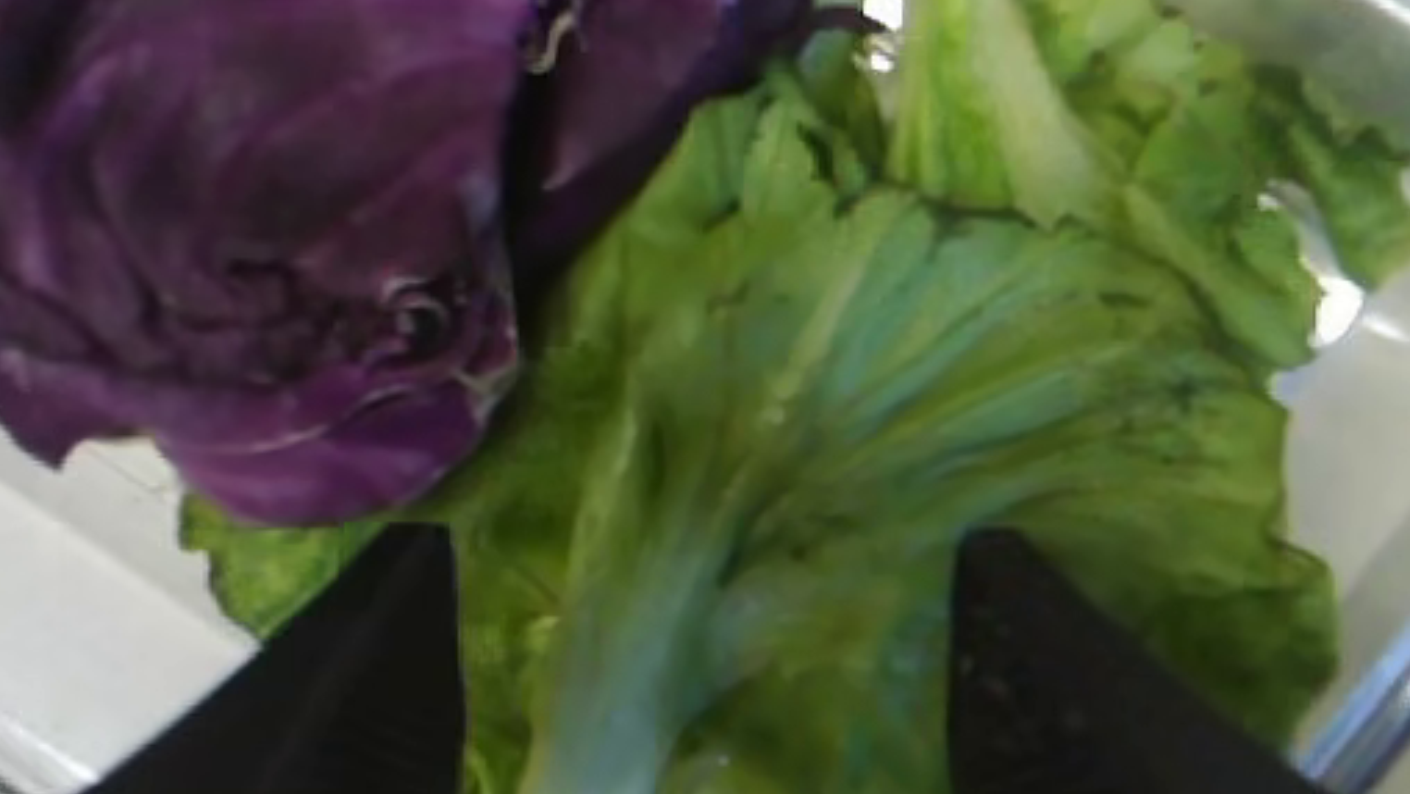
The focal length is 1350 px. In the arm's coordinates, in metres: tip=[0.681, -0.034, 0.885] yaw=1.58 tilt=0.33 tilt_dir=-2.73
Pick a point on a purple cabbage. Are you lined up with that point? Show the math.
Purple cabbage: pixel (259, 9)
Spot straight below the gripper: (730, 561)
Offset right in the image ≈ -0.046 m
Offset up in the image ≈ 0.055 m
Image right, in the arm's axes = (cos(yaw), sin(yaw)) = (cos(1.58), sin(1.58)) = (-0.009, 1.000)
Image up, in the arm's axes = (-sin(yaw), cos(yaw)) = (-1.000, -0.009)
Move = offset right × image right + offset up × image up = -0.046 × (-0.009, 1.000) + 0.055 × (-1.000, -0.009) = (-0.055, -0.046) m
New position = tip + move = (0.681, -0.034) + (-0.055, -0.046) = (0.626, -0.080) m
Length of the move = √((-0.055)² + (-0.046)²) = 0.072 m
Lined up (within 0.02 m)? 0.072 ≥ 0.02, so no
